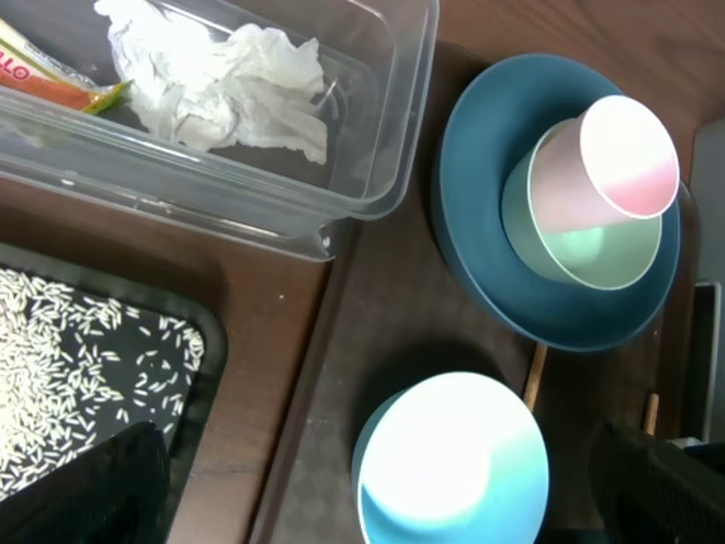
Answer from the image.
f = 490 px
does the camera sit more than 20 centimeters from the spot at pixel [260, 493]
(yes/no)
Yes
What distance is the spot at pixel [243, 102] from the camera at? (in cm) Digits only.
27.5
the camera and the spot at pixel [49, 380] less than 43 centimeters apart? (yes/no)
Yes
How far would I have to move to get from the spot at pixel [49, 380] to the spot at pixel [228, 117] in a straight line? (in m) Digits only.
0.163
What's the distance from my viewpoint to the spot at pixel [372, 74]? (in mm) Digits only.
311
